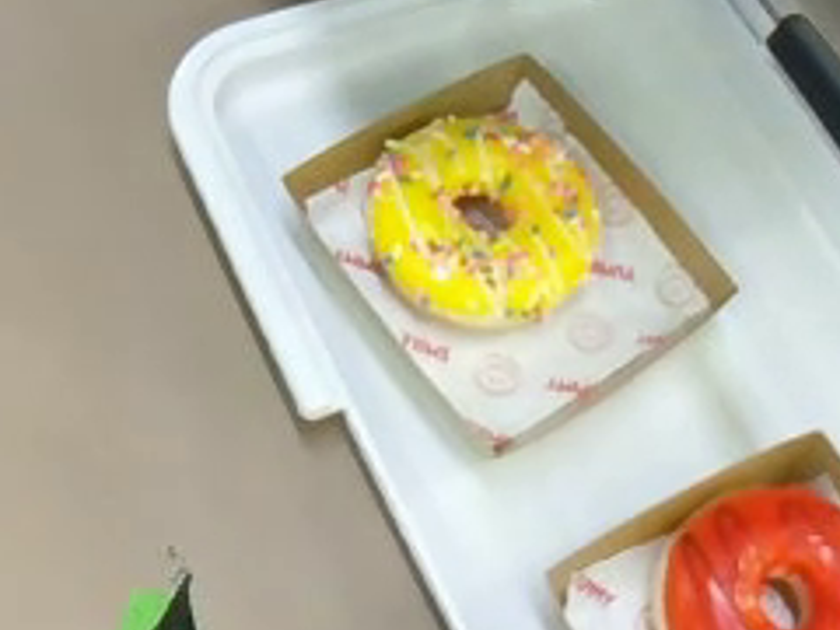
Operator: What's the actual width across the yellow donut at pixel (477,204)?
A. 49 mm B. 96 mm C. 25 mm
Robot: B. 96 mm
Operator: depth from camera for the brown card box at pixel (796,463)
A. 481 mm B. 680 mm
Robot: A. 481 mm
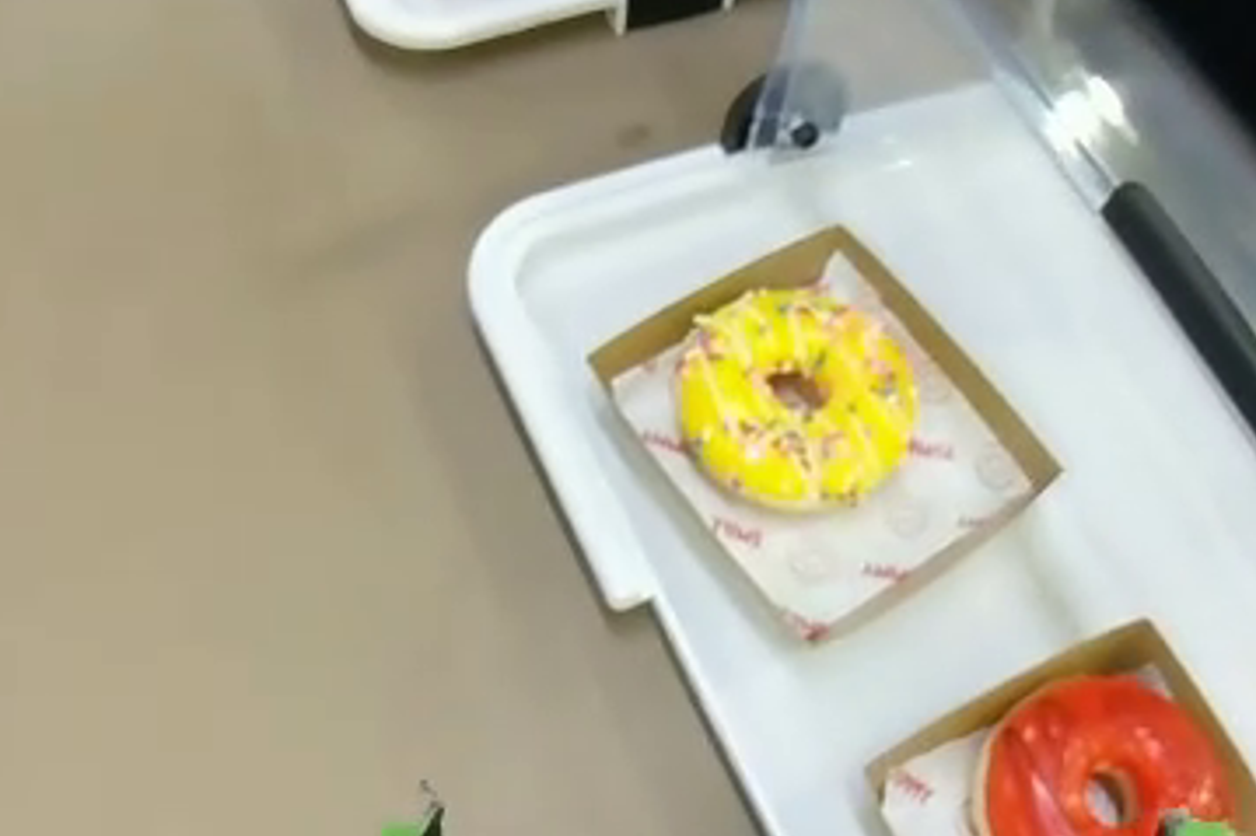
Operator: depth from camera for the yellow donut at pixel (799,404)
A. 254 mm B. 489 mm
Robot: B. 489 mm
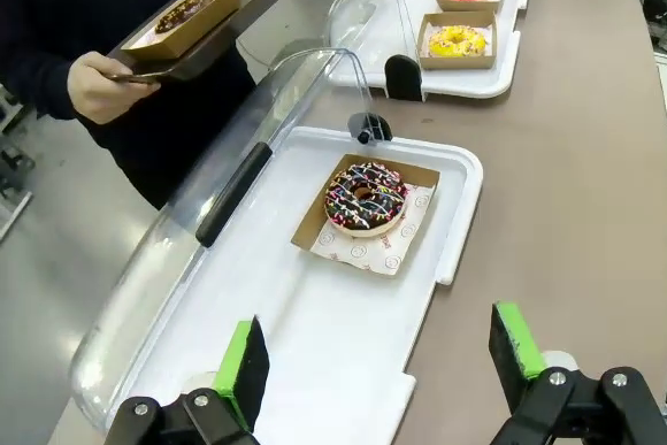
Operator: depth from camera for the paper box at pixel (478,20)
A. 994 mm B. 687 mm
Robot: B. 687 mm
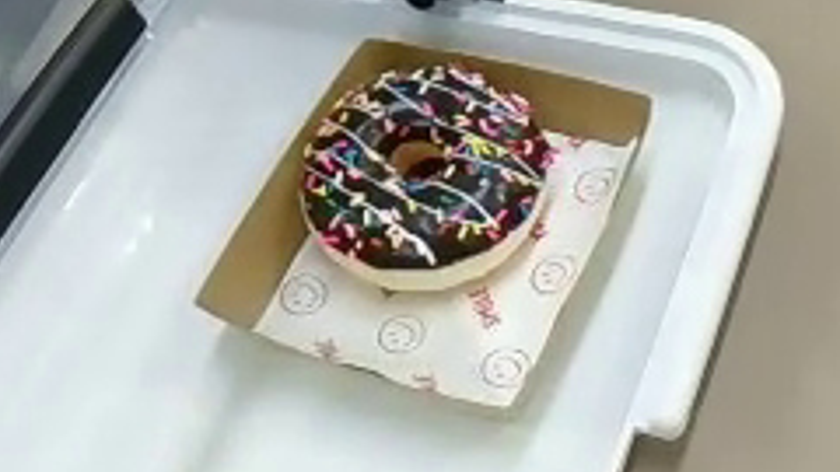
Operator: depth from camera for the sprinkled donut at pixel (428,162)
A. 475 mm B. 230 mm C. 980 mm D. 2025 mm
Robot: A. 475 mm
